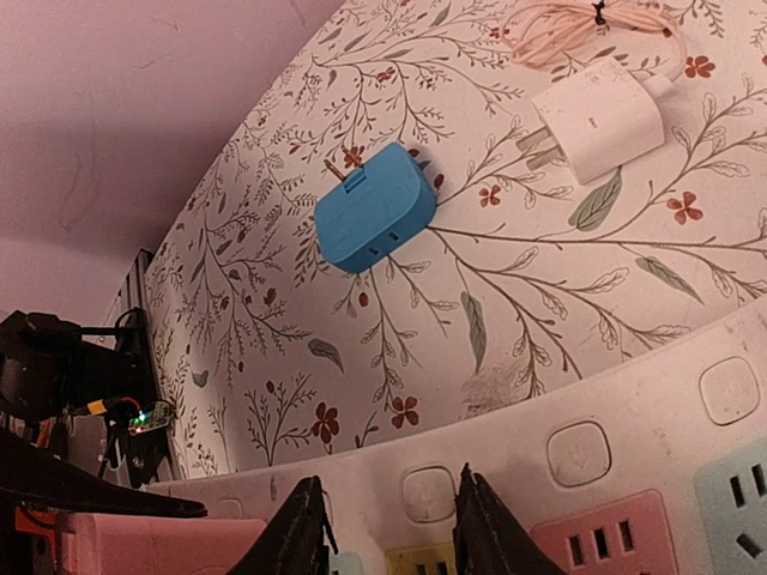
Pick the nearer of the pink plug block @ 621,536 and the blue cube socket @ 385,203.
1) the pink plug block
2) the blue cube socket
1)

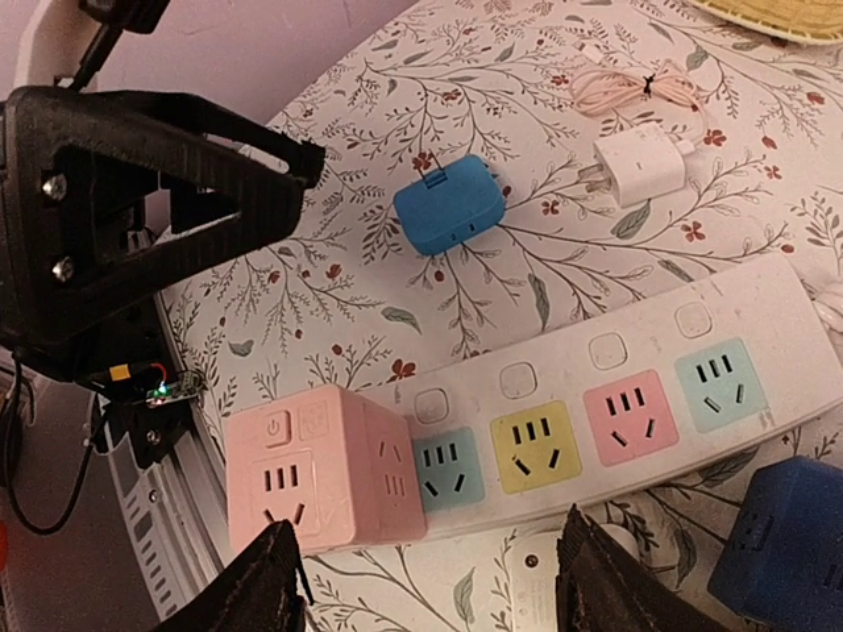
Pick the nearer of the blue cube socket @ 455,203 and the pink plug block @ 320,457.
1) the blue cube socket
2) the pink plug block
2)

